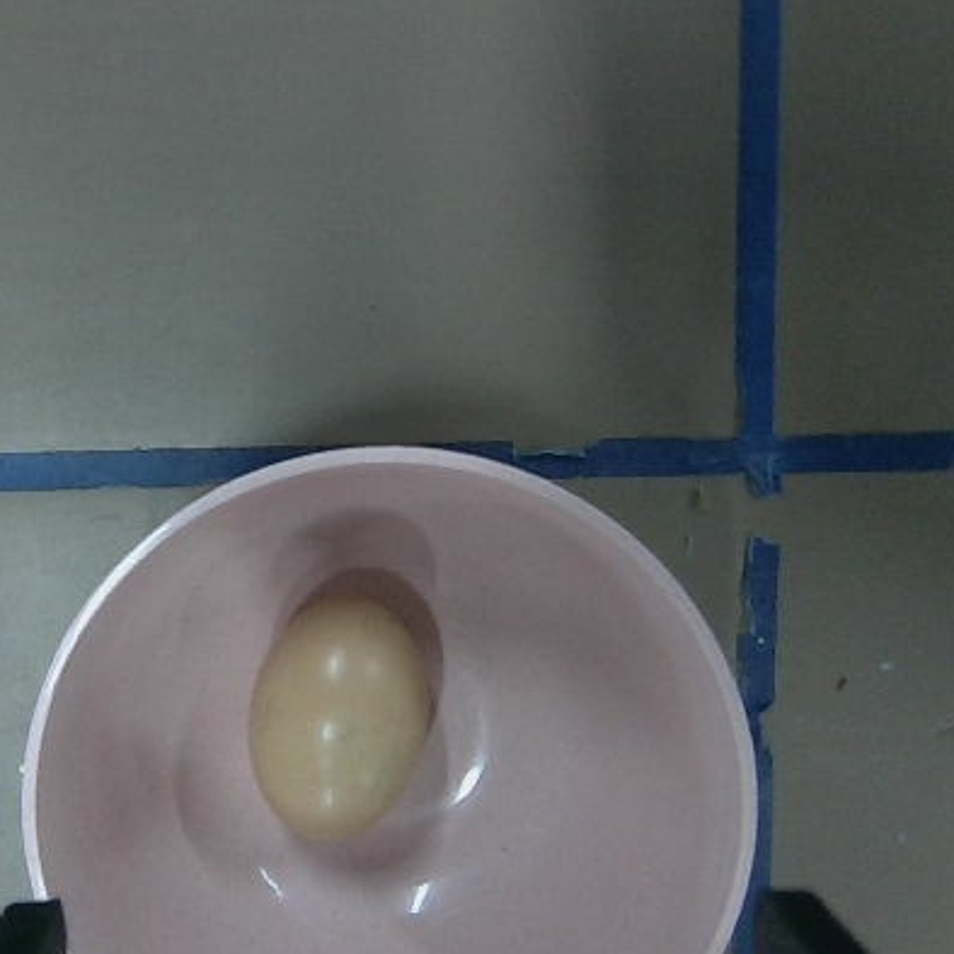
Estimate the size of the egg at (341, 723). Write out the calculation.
Physical span ≈ 5.6 cm
Endpoints: (341, 596), (341, 838)
Apparent span = 838 - 596 = 242 px
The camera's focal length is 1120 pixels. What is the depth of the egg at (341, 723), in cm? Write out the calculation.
Distance = focal length * physical span / apparent span = 1120 * 5.6 / 242 = 25.9 cm
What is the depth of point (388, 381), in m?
0.286
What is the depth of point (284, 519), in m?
0.251
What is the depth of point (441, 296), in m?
0.283
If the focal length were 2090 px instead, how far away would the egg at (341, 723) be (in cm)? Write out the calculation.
Distance = focal length * physical span / apparent span = 2090 * 5.6 / 242 = 48.4 cm
